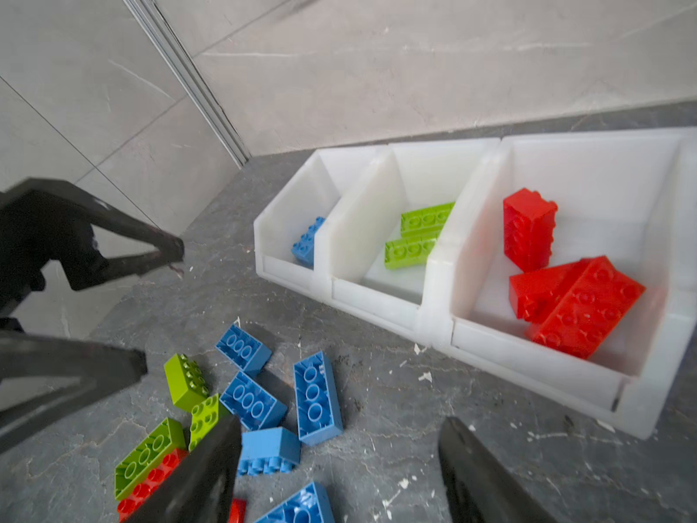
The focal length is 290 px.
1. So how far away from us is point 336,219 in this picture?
The distance from the camera to point 336,219 is 11.5 in.
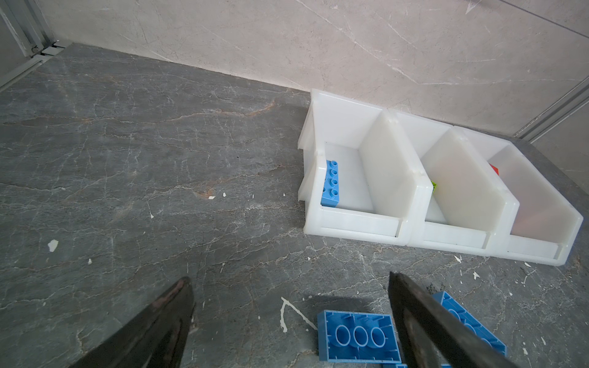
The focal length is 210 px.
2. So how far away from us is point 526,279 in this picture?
The distance from the camera to point 526,279 is 11.0 in.
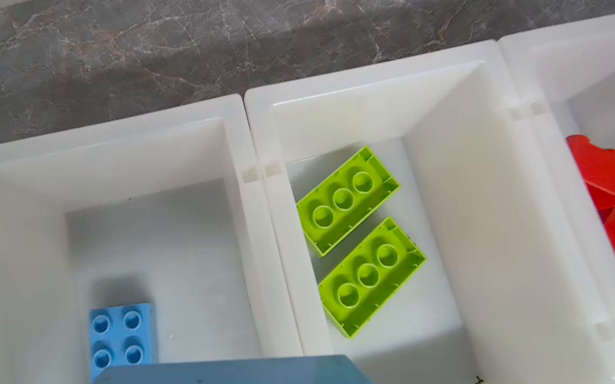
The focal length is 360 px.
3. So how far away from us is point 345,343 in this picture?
The distance from the camera to point 345,343 is 8.5 in.
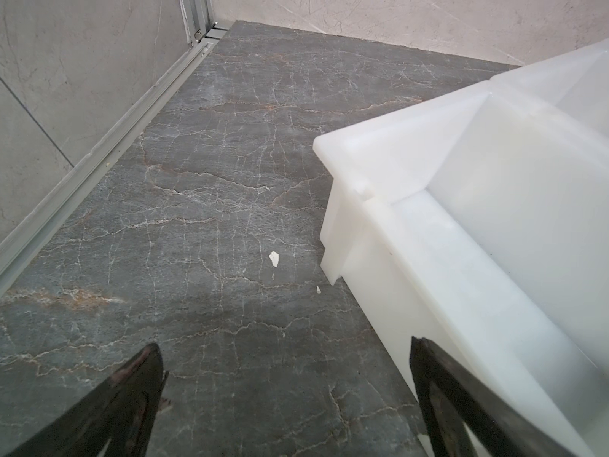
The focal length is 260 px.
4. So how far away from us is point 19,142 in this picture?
The distance from the camera to point 19,142 is 7.9 in.
